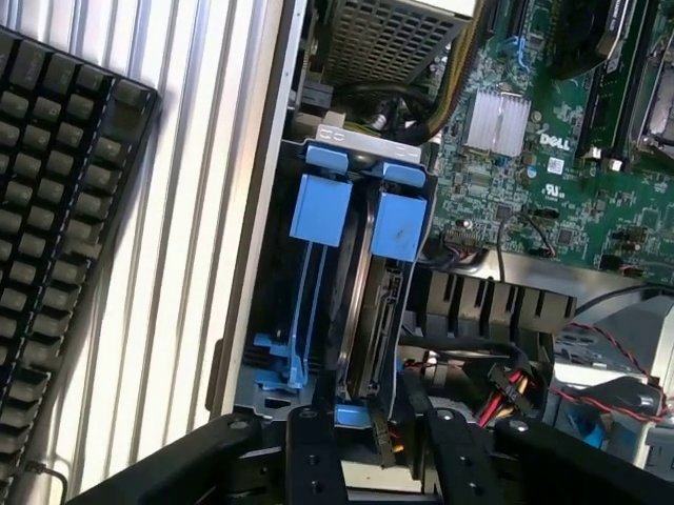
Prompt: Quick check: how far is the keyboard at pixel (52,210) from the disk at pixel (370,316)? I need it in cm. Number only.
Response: 22.9

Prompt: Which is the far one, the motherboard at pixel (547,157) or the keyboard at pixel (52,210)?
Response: motherboard

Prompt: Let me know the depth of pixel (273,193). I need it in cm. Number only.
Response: 17.0

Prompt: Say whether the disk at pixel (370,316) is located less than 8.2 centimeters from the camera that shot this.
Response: No

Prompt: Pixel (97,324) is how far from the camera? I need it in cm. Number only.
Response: 31.9

